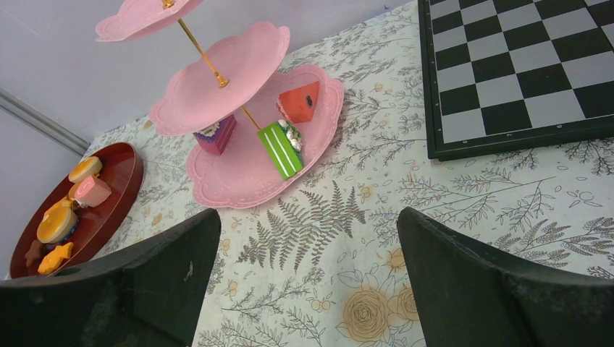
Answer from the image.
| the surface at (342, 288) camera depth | 28.5 cm. |
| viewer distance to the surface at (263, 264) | 34.0 cm. |
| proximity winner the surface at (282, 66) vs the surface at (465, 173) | The surface at (465, 173). |
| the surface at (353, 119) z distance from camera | 40.3 cm. |
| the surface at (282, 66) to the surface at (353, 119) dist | 23.5 cm. |
